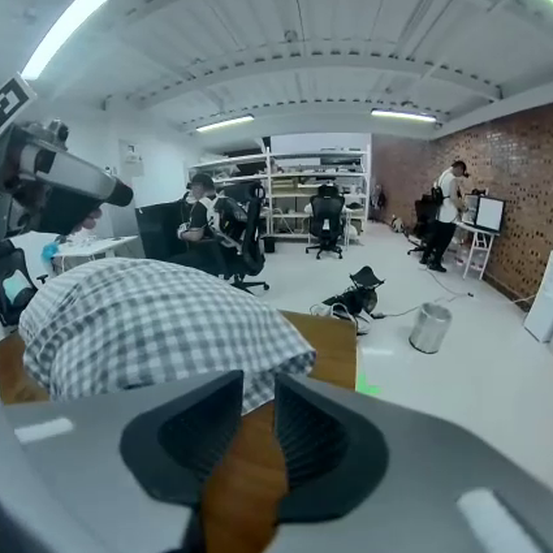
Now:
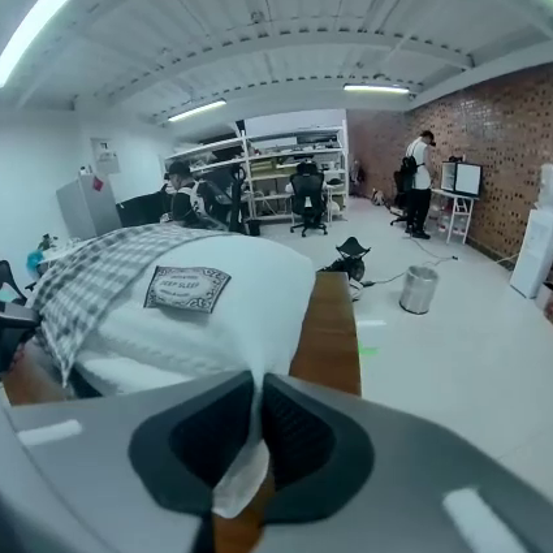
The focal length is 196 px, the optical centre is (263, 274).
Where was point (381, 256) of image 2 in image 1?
[395, 289]
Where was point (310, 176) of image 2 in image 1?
[330, 199]
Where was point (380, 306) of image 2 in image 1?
[389, 341]
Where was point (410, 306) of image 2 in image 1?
[420, 344]
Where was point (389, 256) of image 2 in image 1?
[403, 289]
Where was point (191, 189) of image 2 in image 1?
[211, 202]
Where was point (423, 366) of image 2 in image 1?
[424, 409]
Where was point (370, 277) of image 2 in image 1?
[381, 309]
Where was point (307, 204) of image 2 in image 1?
[325, 227]
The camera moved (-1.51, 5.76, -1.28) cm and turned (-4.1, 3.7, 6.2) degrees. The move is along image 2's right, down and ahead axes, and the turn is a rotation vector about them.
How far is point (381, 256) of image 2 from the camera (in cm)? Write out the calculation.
Same point in image 1: (395, 289)
Lens distortion: too large to triangulate
Depth by eye ~ 210.6 cm
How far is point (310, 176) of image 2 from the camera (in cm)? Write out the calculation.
Same point in image 1: (330, 199)
Lens distortion: too large to triangulate
Depth by eye ~ 262.9 cm
